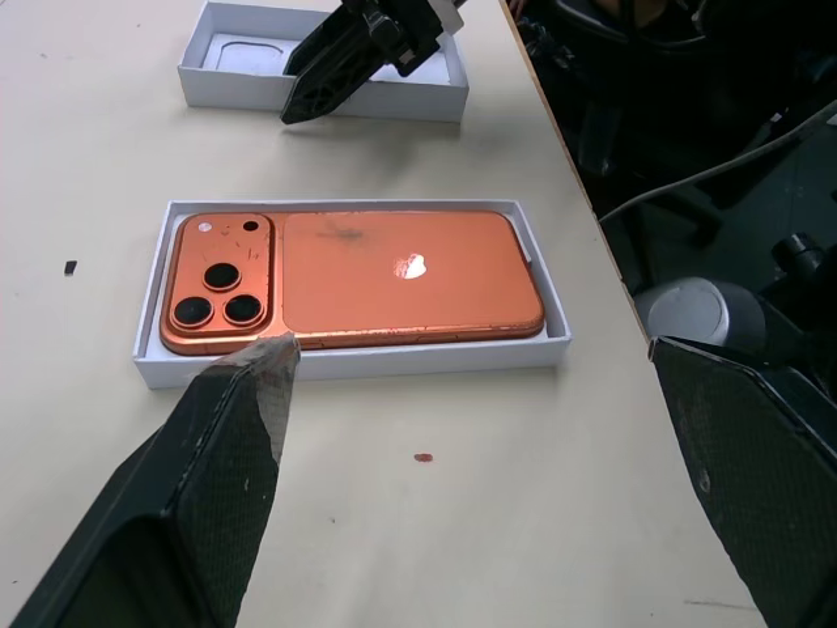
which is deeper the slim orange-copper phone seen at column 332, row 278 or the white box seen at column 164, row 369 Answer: slim orange-copper phone
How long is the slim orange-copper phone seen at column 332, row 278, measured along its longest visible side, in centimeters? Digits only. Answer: 16.3
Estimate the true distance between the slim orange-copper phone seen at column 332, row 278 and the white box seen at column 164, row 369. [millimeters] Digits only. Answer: 78
